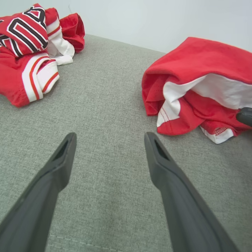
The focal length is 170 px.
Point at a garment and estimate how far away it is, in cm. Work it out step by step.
Location: (216, 66)
Edge pixels: (215, 143), (232, 45)
Apparent span = √((232 - 215)² + (143 - 45)²) = 99 px
True span ≈ 10.3 cm
Depth = focal length · true span / apparent span = 170 · 10.3 / 99 = 17.7 cm
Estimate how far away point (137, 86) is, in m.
0.250
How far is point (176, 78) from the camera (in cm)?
16.3
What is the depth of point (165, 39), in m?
0.559
